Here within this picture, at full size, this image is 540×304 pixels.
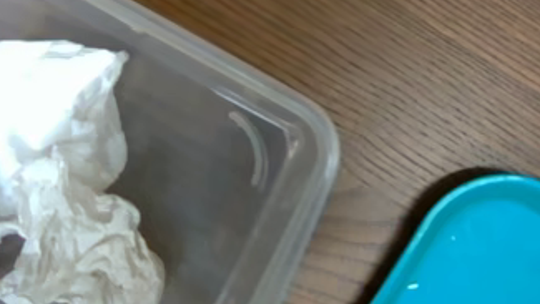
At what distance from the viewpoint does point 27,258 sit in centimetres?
25.2

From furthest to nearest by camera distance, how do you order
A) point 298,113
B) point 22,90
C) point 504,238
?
point 504,238
point 22,90
point 298,113

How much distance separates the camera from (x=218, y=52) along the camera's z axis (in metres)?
0.278

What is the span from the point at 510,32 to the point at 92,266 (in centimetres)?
24.2

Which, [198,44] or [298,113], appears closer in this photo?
[298,113]

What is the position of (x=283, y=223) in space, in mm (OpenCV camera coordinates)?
(7, 37, 280)

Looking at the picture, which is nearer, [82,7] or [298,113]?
[298,113]

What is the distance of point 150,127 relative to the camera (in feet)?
0.919

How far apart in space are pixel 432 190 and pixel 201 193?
0.399 ft

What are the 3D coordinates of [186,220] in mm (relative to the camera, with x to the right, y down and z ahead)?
(-42, 35, 283)

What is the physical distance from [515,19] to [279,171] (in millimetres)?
147

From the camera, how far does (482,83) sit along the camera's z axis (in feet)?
0.912

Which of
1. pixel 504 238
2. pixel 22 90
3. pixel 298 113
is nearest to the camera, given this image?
pixel 298 113

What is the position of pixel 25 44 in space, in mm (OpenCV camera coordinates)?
(-112, -50, 261)

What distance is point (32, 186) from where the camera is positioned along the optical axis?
0.249 meters

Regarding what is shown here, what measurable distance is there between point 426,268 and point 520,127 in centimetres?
9.1

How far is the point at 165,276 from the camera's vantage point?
285 millimetres

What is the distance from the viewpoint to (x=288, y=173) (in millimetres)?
279

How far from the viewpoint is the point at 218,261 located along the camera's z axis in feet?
0.931

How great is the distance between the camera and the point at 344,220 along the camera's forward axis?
28.4cm

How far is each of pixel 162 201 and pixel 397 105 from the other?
0.434 ft

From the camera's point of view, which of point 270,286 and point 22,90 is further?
point 22,90

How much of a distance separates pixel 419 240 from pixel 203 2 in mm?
164
